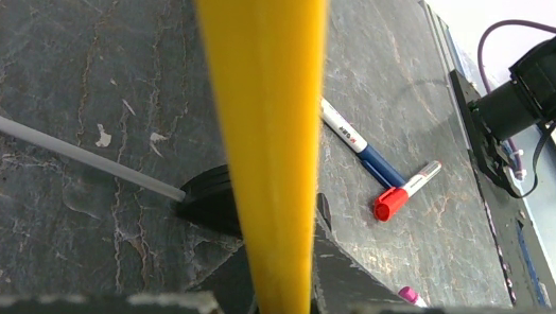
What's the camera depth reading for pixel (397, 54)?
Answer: 513 millimetres
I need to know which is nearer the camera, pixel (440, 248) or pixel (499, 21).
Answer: Pixel (440, 248)
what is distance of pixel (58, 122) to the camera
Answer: 173 millimetres
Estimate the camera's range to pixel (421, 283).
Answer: 294 millimetres
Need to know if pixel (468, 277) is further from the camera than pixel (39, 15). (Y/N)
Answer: Y
